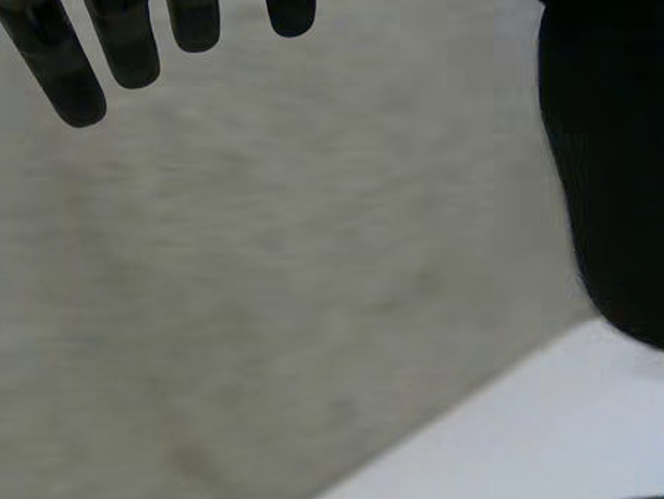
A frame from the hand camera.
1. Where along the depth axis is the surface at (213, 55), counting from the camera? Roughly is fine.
Approximately 27 in.
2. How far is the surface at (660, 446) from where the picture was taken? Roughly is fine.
Approximately 18 in.
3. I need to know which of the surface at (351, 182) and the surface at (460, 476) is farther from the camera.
The surface at (351, 182).
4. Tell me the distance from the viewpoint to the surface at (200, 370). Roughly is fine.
Approximately 24 in.
